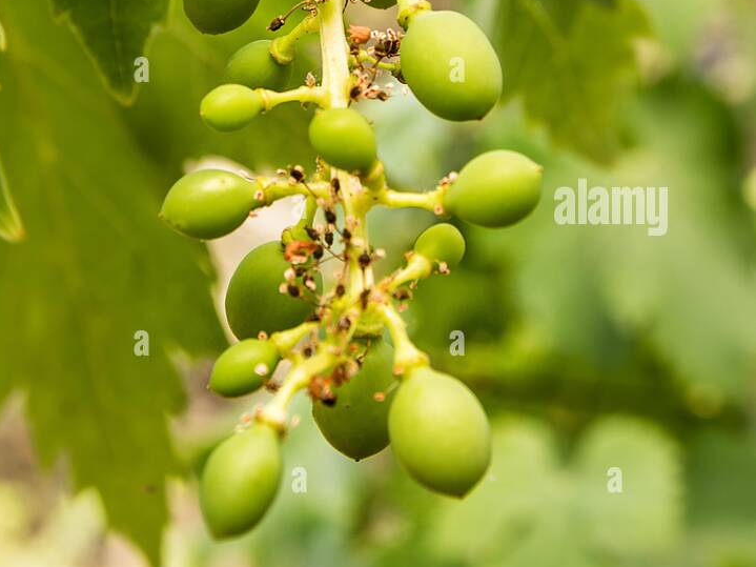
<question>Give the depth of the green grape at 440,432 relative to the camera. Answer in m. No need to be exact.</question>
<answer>0.24</answer>
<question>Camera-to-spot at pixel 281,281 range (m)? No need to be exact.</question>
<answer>0.26</answer>
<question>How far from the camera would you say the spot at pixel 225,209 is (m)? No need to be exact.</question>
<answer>0.25</answer>
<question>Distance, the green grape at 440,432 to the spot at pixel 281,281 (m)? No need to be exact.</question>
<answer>0.03</answer>
